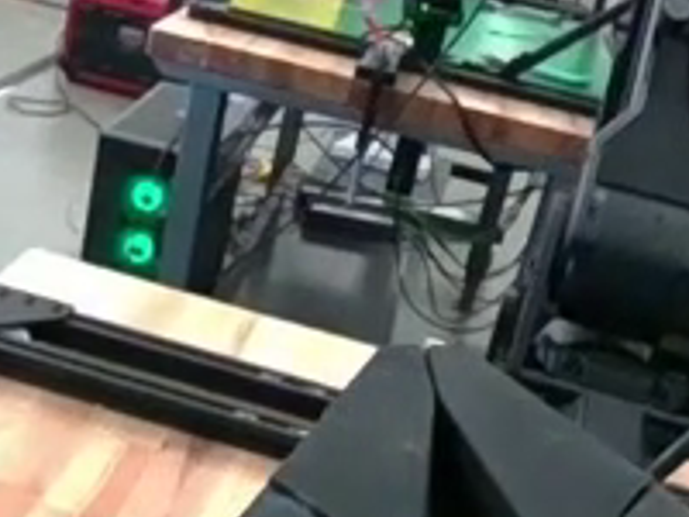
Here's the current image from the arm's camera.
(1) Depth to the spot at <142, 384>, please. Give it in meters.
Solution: 0.740 m.
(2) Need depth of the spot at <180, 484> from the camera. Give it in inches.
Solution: 26.6 in.
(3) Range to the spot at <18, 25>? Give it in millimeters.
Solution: 4656 mm.
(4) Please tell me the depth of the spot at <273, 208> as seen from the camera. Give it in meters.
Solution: 2.766 m.
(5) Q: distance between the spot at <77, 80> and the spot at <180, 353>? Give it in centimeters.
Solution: 359.0 cm.
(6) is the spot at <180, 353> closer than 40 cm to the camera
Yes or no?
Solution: No.
